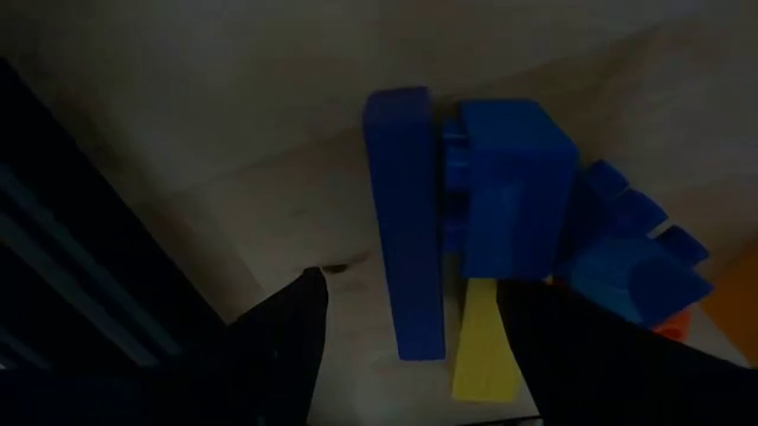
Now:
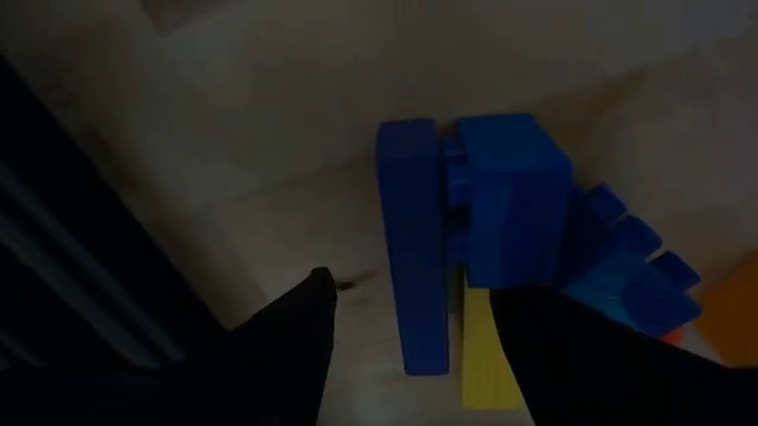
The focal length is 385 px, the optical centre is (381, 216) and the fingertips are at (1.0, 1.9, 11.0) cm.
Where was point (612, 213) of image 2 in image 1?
[613, 189]
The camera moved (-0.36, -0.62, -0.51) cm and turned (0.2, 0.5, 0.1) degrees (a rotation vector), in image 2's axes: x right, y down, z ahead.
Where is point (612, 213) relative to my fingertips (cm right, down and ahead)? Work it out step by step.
Match in image 1: (613, 189)
Lens distortion: small
Corrected for the turn = (613, 189) rotated by (-0.2, -0.5, -0.1) degrees = (608, 190)
Shift in y = 190 - 213 = -23 px
Pixels from centre = 190 - 216 = -26 px
Depth = (focal length × move down - pixels from centre × move ahead) / shift = (385 × (-0.62) - (-26) × (-0.51)) / (-23) = (-238.7 - 13.26) / (-23) = -251.96 / (-23) = 11.0 cm
Right of the camera = (x - centre x) × depth / focal length = (612 - 381) × 11.0 / 385 = 6.6 cm
Down from the camera = (y - centre y) × depth / focal length = (213 - 216) × 11.0 / 385 = -0.1 cm
Offset = (right, down, depth) - fingertips = (6.6, -0.1, 11.0) - (1.0, 1.9, 11.0) = (5.6, -2.0, 0.0) cm
Between the fingers? no
